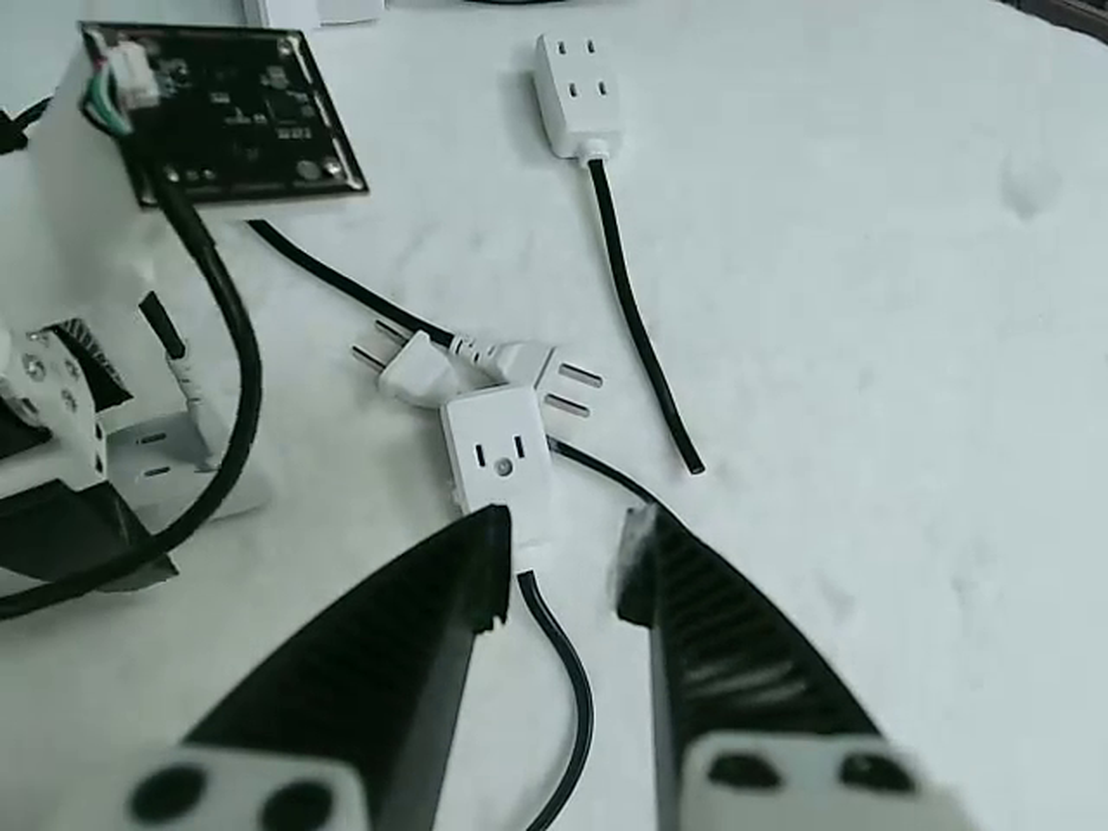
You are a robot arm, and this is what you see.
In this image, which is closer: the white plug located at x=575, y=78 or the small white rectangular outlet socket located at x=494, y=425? That's the small white rectangular outlet socket.
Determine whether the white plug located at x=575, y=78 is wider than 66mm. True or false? False.
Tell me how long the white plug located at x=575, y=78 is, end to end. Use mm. Somewhere around 49mm.
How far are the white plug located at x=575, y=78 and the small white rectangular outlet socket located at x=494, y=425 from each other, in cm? About 15cm.
